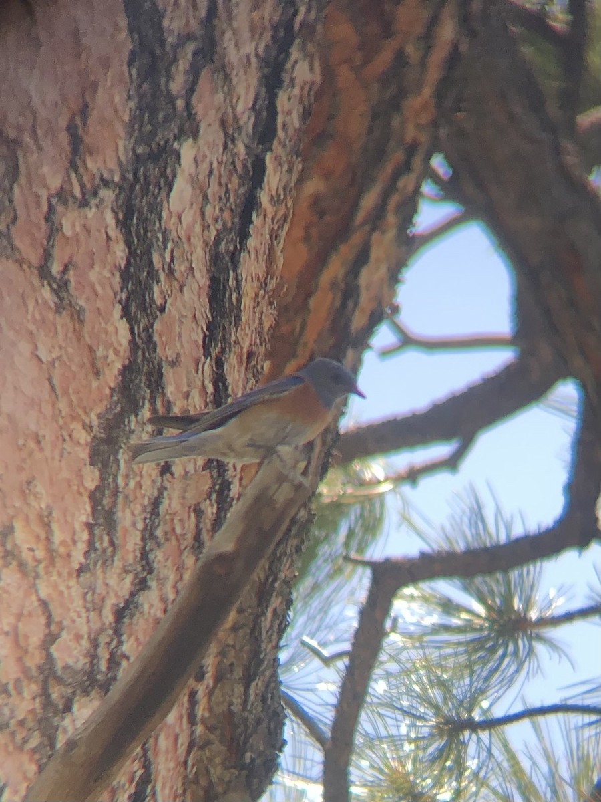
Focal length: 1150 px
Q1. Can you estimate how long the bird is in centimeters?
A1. ~16.5 cm

